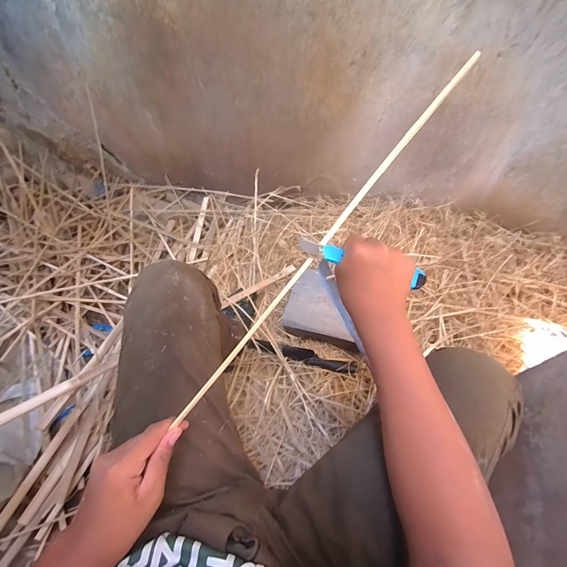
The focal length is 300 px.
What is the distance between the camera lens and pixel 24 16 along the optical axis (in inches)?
33.89

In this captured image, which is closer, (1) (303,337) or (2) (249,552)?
(2) (249,552)

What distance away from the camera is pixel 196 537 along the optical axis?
0.308m

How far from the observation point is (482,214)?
0.910 meters

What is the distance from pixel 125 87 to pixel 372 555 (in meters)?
1.253

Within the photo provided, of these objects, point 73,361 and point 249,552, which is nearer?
point 249,552

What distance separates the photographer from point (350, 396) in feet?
2.326

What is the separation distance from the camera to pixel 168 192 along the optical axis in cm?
123.5

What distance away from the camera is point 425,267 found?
836mm

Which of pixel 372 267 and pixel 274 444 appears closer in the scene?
pixel 372 267

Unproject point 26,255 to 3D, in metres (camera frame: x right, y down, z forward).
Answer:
(-0.800, -0.087, 0.929)

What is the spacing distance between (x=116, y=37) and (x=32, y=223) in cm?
65.1

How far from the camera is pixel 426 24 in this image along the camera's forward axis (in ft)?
2.104

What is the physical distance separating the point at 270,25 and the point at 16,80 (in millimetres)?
951

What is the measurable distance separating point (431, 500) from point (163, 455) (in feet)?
0.871

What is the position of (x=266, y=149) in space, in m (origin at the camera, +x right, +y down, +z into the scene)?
(-0.055, -0.445, 0.995)

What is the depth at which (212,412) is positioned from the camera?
403 mm

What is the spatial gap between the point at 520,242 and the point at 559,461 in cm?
69.9

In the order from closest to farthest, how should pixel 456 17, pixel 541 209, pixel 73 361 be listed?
pixel 456 17 < pixel 73 361 < pixel 541 209

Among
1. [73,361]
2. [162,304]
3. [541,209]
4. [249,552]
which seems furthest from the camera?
[541,209]

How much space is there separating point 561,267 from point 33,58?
5.841 feet

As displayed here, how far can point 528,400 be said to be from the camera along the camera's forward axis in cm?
53.6

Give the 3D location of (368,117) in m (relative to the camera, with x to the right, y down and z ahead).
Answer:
(0.238, -0.464, 0.838)
